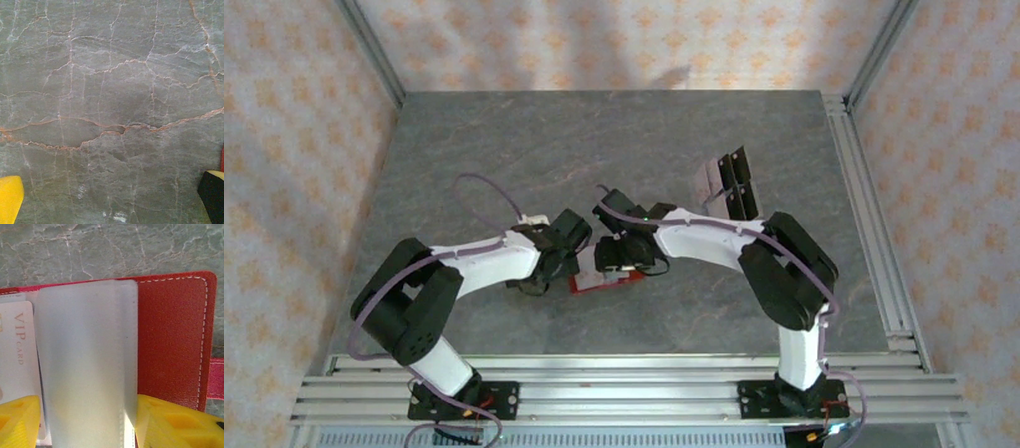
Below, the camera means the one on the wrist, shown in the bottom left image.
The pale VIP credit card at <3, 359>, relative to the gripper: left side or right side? Left.
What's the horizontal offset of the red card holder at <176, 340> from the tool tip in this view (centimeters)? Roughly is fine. That's 5 centimeters to the right.
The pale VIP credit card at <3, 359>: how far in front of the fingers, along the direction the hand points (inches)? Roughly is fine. 1 inch in the pointing direction.
